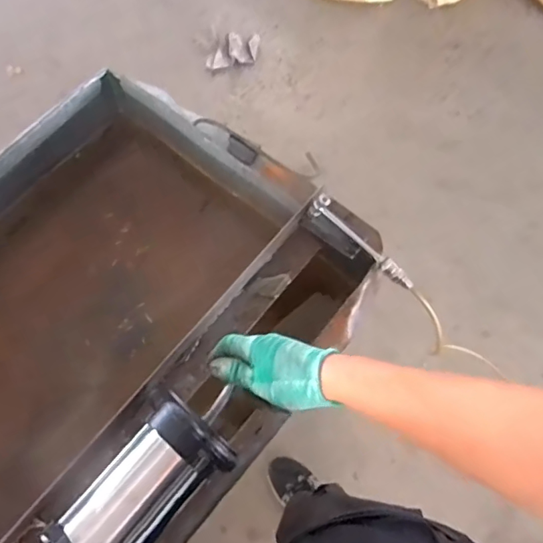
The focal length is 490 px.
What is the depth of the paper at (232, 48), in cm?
178.3
